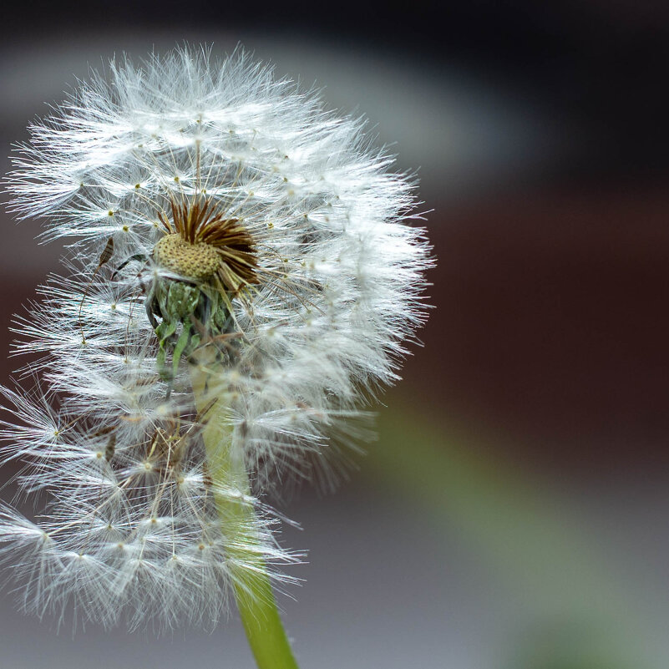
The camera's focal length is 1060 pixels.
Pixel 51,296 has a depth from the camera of 9.7cm.
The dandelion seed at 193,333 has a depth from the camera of 8.8cm.
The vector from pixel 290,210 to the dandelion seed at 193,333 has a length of 1.5cm.
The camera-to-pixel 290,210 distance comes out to 9.4cm.
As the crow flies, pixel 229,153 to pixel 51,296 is 2.1cm.
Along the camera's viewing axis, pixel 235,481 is 8.9cm out.
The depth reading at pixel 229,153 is 9.3cm.
